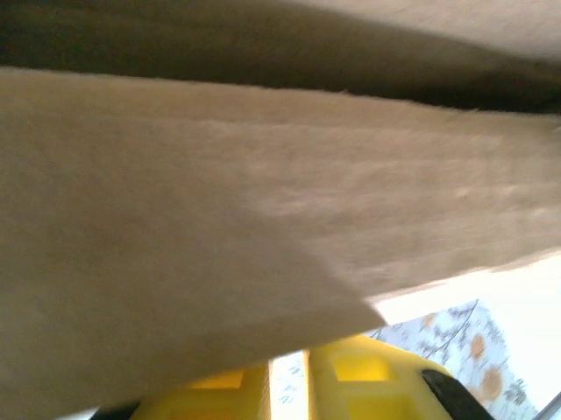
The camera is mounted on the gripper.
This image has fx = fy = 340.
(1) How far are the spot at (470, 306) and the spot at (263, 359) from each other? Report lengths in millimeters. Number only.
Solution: 309
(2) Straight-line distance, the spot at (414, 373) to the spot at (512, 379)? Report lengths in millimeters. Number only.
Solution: 355
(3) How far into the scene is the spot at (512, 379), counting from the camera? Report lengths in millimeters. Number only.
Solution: 327
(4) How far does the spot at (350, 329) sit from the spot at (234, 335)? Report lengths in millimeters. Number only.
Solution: 27
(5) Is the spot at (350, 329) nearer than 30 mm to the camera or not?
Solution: No
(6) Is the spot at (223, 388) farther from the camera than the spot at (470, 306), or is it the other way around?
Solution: spot at (470, 306)
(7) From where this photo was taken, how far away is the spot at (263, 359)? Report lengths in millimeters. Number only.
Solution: 68
